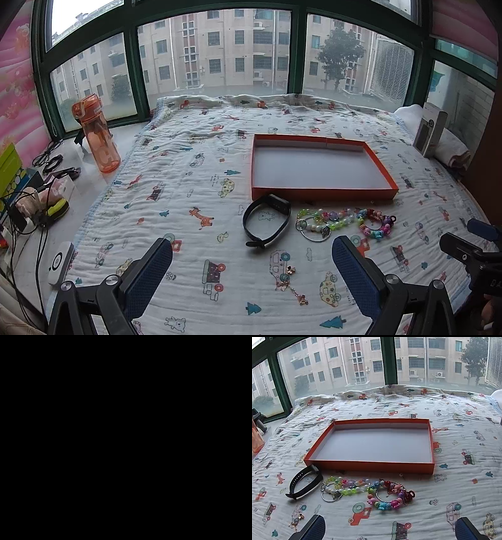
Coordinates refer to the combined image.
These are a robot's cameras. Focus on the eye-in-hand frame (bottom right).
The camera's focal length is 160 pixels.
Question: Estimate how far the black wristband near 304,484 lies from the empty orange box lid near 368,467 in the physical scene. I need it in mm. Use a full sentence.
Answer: The 3D distance between the empty orange box lid near 368,467 and the black wristband near 304,484 comes to 156 mm.

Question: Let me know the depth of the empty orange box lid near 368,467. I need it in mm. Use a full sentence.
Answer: The empty orange box lid near 368,467 sits 311 mm from the camera.

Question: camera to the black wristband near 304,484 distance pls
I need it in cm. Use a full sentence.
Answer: The distance between the lens and the black wristband near 304,484 is 31.6 cm.

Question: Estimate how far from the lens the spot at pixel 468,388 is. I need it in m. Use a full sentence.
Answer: The estimated depth of the spot at pixel 468,388 from the camera is 0.641 m.

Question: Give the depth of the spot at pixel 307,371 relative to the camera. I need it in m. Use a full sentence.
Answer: The z-distance from the camera to the spot at pixel 307,371 is 0.709 m.

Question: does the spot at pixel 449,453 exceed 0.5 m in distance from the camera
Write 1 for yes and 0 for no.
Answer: 0

